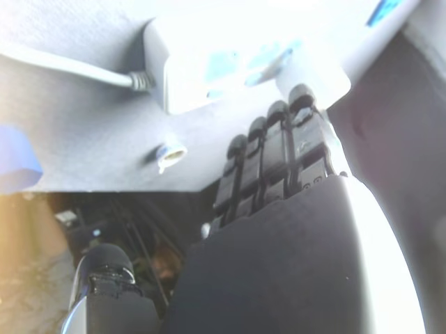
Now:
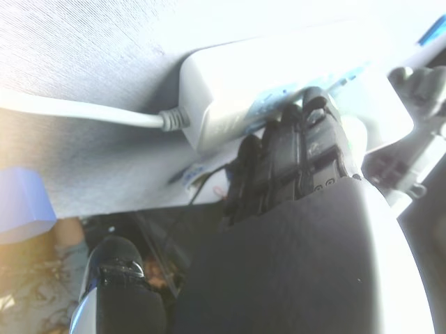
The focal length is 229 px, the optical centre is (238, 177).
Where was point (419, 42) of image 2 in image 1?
[367, 23]
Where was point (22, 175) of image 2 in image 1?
[11, 131]
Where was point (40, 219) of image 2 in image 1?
[29, 167]
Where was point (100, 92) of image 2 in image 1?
[76, 53]
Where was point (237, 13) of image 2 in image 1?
out of view
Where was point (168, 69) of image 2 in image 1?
[133, 35]
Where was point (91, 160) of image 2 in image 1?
[71, 125]
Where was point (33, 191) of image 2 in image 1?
[21, 145]
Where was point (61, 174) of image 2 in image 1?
[45, 137]
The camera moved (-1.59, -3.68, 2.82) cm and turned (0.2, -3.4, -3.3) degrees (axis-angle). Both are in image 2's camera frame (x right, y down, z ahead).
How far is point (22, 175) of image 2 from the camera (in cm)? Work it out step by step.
Match in image 1: (11, 131)
Lens distortion: too large to triangulate
Estimated depth ≈ 12.8 cm
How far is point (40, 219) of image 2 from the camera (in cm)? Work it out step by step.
Match in image 1: (29, 167)
Lens distortion: small
Corrected for the turn = (29, 167) rotated by (-0.2, 3.4, 3.3) degrees = (54, 157)
Shift in y = 157 - 219 = -62 px
Pixels from centre = 157 - 177 = -20 px
Depth = (focal length × move down - pixels from centre × move ahead) / shift = (229 × (-3.68) - (-20) × 2.82) / (-62) = (-842.72 - (-56.4)) / (-62) = -786.32 / (-62) = 12.7 cm
